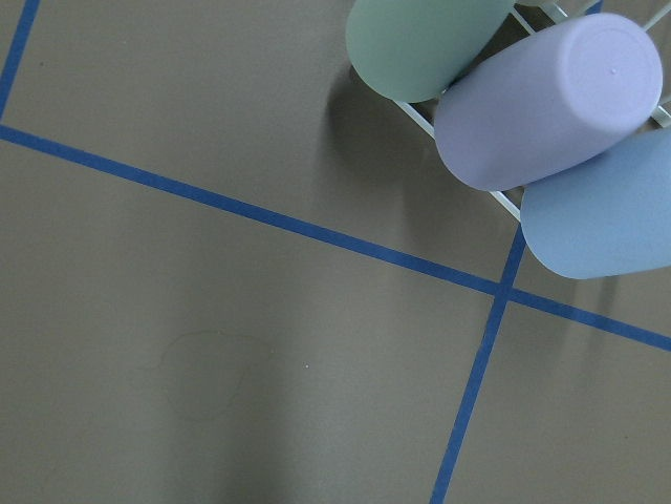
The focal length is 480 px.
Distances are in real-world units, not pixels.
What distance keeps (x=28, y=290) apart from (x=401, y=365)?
28.0 cm

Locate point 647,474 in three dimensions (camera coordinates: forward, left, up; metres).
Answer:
(0.365, -0.237, -0.170)

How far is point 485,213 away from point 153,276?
0.822ft

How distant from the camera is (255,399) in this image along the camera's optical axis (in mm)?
358

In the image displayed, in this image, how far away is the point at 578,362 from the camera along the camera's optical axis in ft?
1.192

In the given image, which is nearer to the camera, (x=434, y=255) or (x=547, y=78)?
(x=547, y=78)

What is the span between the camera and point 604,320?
0.364m

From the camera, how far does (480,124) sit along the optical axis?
0.822 feet

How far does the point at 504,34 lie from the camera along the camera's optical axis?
35.9 centimetres

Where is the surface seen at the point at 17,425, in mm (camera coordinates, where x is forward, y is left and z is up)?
(355, 235, -129)

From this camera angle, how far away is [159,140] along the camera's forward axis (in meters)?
0.356

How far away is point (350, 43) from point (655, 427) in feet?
1.169

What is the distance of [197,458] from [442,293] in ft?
0.719

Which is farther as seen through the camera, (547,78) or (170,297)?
(170,297)

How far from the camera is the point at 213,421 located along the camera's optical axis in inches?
14.08

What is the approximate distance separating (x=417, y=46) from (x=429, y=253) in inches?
6.13

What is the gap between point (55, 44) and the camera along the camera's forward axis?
13.94 inches

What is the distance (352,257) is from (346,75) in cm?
13.5

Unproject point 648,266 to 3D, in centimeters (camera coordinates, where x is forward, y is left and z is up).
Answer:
(24.3, -15.7, -0.8)

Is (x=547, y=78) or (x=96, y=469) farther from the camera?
(x=96, y=469)

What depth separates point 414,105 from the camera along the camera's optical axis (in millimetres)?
351
